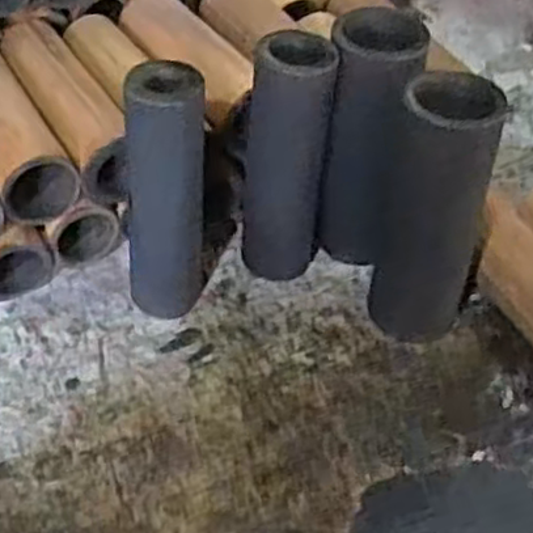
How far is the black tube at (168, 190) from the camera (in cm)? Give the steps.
Opposite edges: (163, 60), (163, 319)
Real size ≈ 16.2 cm
Size in pixels = 319 − 60 = 259 px
Focal length ≈ 890 px
Depth = focal length × real size / size in pixels = 890 × 16.2 / 259 = 55.7 cm
